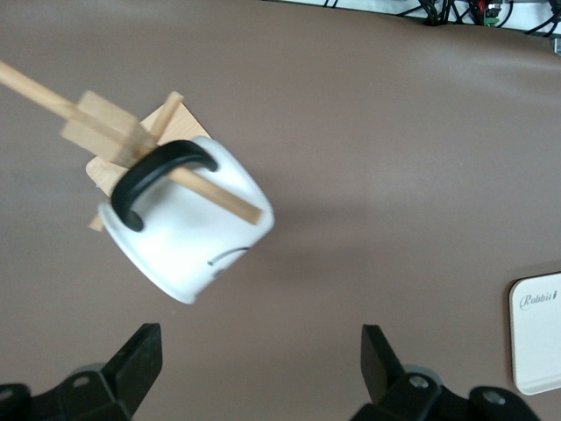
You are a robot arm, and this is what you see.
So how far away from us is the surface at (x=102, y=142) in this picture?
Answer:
15.8 cm
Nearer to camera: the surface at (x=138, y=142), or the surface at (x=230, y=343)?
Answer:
The surface at (x=138, y=142)
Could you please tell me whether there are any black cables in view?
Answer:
Yes, there are black cables along the top edge.
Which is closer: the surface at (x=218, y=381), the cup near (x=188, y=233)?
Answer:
The cup near (x=188, y=233)
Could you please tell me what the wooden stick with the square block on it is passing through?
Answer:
The stick passes through the dark handle of the white mug.
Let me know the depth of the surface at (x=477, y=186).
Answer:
60.4 cm
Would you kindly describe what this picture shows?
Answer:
A white mug with a dark handle hangs tilted on a light wooden stand above a brownish surface, with black gripper fingers at the bottom, a white item at the right edge and some cables at the top.
